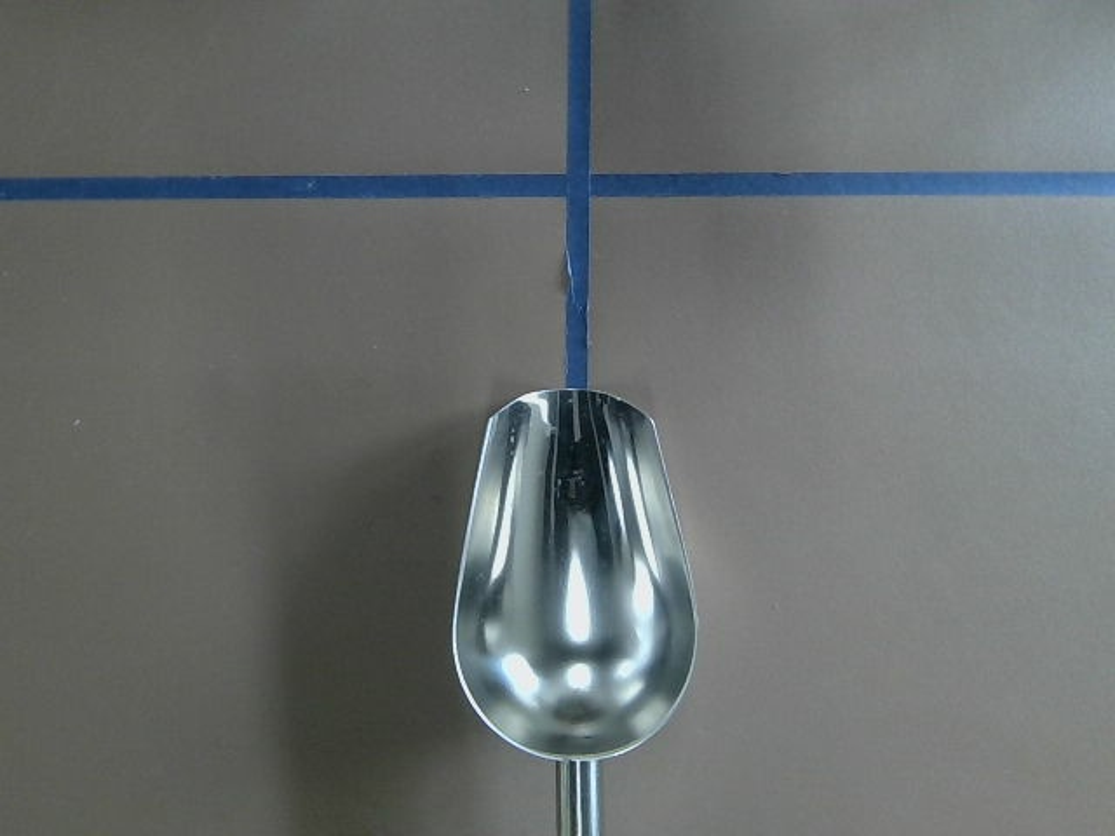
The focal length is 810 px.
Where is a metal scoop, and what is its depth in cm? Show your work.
Position in the image: (575, 622)
Edges: (559, 784), (598, 392)
Span in the image = √((598 - 559)² + (784 - 392)²) = 394 px
Real span ≈ 15.9 cm
Distance from the camera = focal length × real span / span in the image = 810 × 15.9 / 394 = 32.7 cm
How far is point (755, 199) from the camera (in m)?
0.350
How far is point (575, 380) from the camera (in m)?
0.355
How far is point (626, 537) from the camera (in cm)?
33.3
